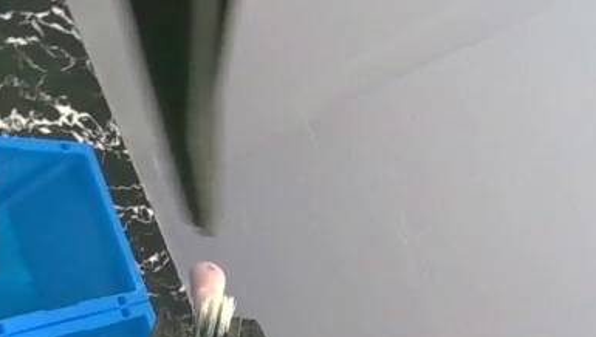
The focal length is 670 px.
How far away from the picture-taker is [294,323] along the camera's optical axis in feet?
2.58

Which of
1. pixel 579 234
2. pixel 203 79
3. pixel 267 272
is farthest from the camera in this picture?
pixel 267 272

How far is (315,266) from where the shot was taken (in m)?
0.78

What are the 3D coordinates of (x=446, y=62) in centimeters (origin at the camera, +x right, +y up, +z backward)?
(15.0, 10.7, -72.9)

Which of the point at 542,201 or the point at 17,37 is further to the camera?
the point at 17,37

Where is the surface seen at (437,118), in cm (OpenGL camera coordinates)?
(14.3, 5.0, -73.2)

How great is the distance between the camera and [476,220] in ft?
2.35

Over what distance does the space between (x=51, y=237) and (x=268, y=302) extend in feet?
0.97

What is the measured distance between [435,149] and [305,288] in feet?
0.70

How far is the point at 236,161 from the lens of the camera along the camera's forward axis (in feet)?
2.66

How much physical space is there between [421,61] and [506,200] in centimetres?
16.9

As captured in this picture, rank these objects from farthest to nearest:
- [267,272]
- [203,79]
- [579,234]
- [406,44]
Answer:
1. [267,272]
2. [406,44]
3. [579,234]
4. [203,79]

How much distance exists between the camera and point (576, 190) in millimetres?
686

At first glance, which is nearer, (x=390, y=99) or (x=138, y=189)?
(x=390, y=99)

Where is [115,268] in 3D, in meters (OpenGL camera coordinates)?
(-0.161, -0.087, -0.571)

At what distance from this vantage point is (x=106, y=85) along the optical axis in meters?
0.87

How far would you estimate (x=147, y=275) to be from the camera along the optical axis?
0.77 meters

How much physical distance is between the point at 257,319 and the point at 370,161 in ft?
0.76

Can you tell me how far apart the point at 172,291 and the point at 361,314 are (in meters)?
0.23

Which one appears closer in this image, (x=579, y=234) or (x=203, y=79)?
(x=203, y=79)

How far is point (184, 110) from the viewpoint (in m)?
0.16

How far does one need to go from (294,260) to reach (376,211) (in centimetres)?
11.3

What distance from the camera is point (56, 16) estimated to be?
0.85 metres
